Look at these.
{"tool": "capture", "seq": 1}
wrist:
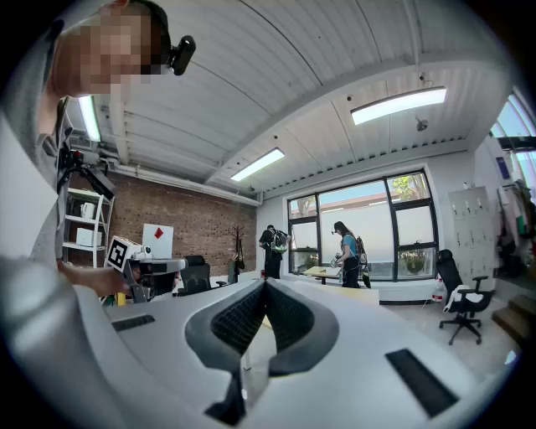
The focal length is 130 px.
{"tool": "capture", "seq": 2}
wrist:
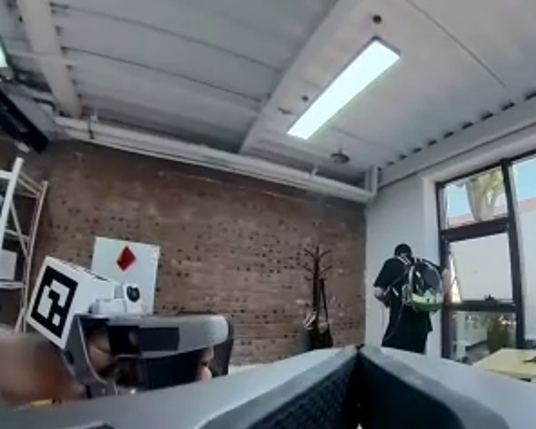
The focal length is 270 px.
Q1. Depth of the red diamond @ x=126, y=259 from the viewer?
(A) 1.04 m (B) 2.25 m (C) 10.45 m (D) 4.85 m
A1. (B) 2.25 m

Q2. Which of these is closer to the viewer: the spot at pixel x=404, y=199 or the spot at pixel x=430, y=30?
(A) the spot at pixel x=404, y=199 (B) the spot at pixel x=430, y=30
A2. (B) the spot at pixel x=430, y=30

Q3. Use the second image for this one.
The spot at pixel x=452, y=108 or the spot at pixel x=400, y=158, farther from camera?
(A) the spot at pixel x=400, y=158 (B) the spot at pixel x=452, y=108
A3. (A) the spot at pixel x=400, y=158

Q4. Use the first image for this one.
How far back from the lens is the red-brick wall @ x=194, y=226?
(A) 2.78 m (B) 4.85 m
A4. (A) 2.78 m

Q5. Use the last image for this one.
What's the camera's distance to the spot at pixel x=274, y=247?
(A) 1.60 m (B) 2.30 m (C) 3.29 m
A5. (C) 3.29 m

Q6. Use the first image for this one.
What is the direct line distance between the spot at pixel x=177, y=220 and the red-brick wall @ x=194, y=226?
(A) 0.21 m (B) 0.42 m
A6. (B) 0.42 m

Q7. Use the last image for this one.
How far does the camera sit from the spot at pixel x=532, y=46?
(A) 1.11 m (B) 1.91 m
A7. (A) 1.11 m

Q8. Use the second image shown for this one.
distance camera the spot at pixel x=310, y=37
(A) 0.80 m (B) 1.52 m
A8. (B) 1.52 m

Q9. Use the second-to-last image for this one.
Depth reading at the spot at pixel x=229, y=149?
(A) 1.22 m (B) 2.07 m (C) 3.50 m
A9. (B) 2.07 m

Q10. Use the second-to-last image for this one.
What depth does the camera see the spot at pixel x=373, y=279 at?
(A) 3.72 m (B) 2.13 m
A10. (B) 2.13 m

